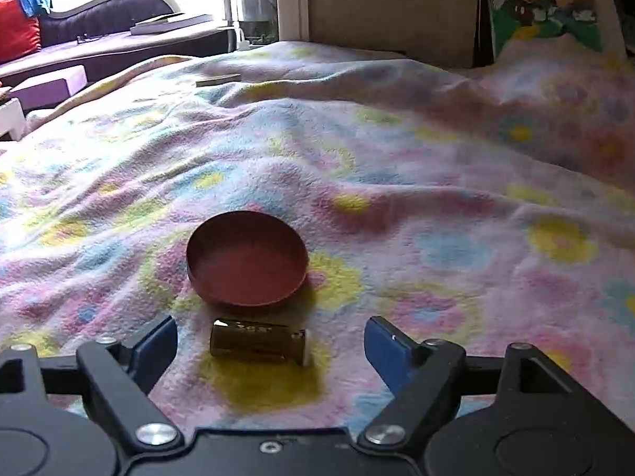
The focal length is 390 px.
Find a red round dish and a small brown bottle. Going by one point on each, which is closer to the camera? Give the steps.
Red round dish: at (246, 265), depth: about 24.0 cm
Small brown bottle: at (258, 342), depth: about 19.8 cm
Compare the depths: 19.8 < 24.0
Closer to the camera: small brown bottle
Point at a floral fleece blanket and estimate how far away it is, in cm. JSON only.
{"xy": [447, 173], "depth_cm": 32.1}
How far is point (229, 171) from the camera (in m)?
0.344
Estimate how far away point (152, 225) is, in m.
0.295
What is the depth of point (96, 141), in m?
0.518
